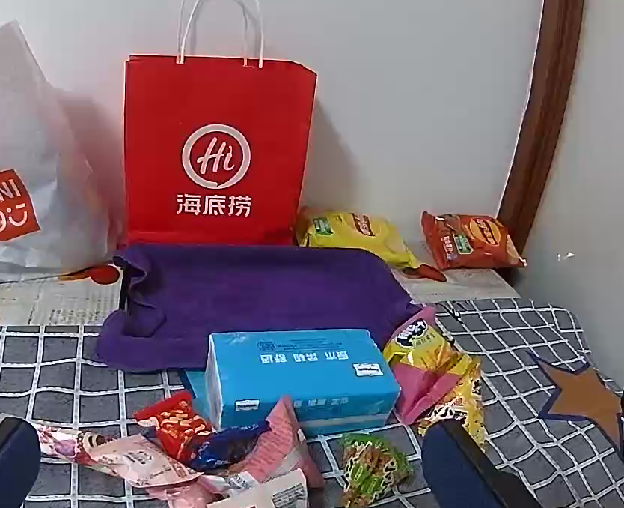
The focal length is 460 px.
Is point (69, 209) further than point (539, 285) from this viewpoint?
No

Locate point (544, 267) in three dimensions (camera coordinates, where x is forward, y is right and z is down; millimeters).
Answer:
(796, 444, 17)

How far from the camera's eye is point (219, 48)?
57.7 centimetres

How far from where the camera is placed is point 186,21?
21.42 inches

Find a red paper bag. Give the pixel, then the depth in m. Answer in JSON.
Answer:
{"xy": [218, 144], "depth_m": 0.542}

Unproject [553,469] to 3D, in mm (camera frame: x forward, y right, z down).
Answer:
(367, 244, 197)

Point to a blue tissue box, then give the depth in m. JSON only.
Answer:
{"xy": [301, 377], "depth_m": 0.363}

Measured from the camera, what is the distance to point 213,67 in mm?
493

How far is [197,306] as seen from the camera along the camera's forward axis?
20.32 inches

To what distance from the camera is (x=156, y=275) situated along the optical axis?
21.78 inches

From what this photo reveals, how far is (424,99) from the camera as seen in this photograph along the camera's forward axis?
0.71 m

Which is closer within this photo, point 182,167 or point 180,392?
point 180,392

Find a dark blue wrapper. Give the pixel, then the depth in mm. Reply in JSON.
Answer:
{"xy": [229, 440], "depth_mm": 299}

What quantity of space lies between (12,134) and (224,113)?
246 millimetres

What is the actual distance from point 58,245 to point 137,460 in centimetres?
32.8

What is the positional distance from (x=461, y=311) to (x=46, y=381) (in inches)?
20.18

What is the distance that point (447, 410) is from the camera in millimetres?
400

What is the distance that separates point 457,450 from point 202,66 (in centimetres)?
49.8

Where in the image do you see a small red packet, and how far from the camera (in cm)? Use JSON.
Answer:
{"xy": [176, 421], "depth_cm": 33.1}

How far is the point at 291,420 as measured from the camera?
32.7 cm

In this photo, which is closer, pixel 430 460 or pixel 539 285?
pixel 430 460

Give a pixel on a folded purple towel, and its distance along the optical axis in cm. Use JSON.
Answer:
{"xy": [254, 294], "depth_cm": 56.0}
